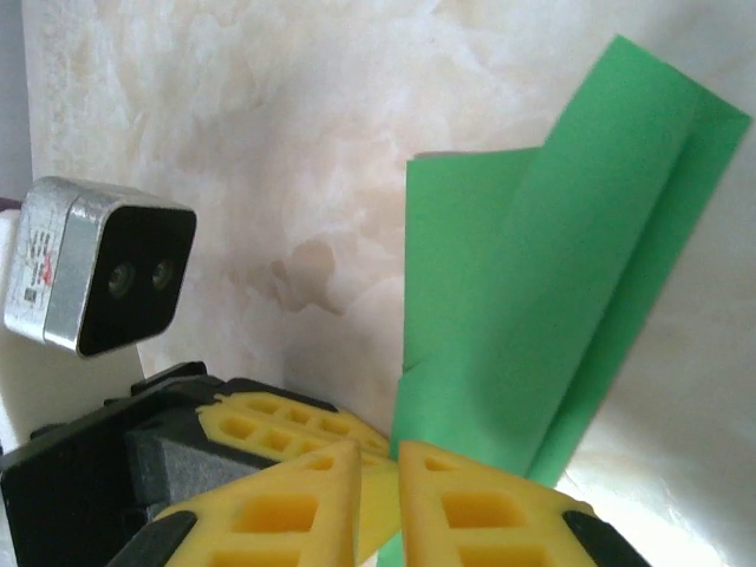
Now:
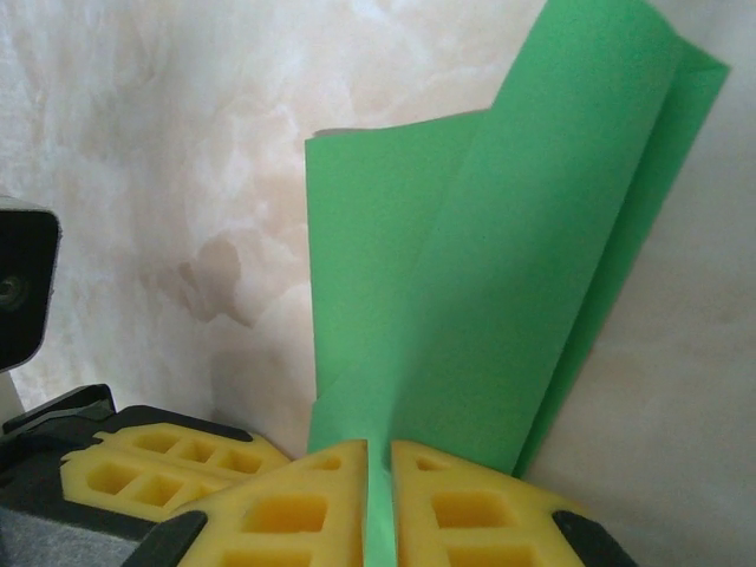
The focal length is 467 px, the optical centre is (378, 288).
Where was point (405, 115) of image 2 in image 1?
[496, 143]
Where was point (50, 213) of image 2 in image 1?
[193, 212]
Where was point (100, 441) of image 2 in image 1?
[220, 401]
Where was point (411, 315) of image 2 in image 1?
[496, 298]
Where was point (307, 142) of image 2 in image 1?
[409, 161]
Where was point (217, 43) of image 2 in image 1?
[327, 81]
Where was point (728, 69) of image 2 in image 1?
[749, 118]
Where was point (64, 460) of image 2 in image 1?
[198, 411]
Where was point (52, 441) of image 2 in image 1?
[182, 398]
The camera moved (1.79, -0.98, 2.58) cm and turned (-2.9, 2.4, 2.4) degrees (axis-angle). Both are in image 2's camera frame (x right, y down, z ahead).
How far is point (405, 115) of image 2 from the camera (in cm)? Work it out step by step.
Match in image 1: (496, 143)
Lens distortion: small
Without the rotation = (496, 143) rotated by (2.9, -2.4, -2.4) degrees = (471, 114)
Parallax in x = 471 - 405 = 66 px
Pixels from centre = 471 - 378 = 93 px
Depth = (focal length * move right - pixels from centre * move ahead) / parallax = (467 * 1.79 - 93 * 2.58) / 66 = (835.93 - 239.94) / 66 = 595.99 / 66 = 9.0 cm
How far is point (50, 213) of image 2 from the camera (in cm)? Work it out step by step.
Match in image 1: (193, 212)
Lens distortion: small
Without the rotation = (193, 212) rotated by (2.9, -2.4, -2.4) degrees = (164, 194)
Parallax in x = 164 - 50 = 114 px
Pixels from centre = 164 - 378 = -214 px
Depth = (focal length * move right - pixels from centre * move ahead) / parallax = (467 * 1.79 - (-214) * 2.58) / 114 = (835.93 - (-552.12)) / 114 = 1388.05 / 114 = 12.2 cm
